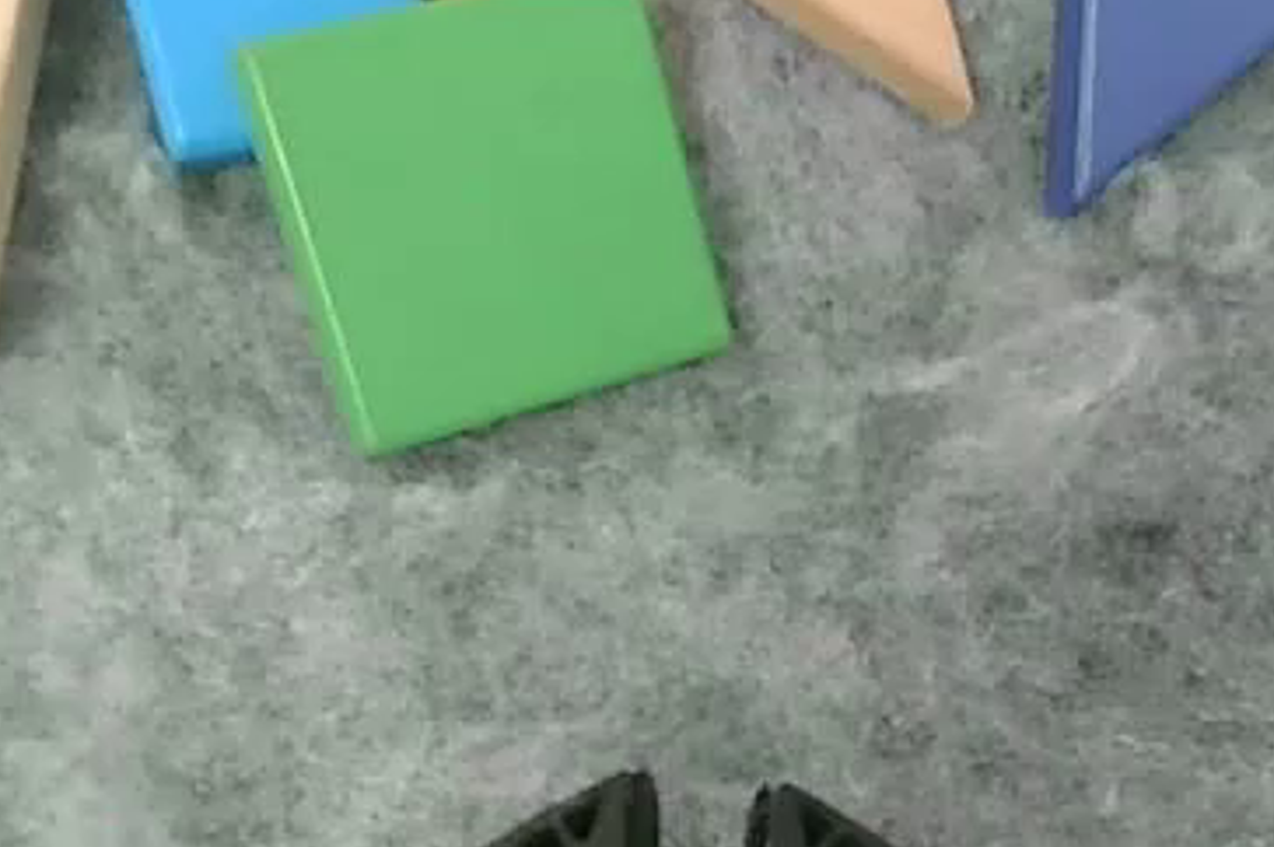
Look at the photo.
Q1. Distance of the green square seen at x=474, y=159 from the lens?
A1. 138 millimeters

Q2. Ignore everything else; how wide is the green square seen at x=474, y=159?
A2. 35 millimeters

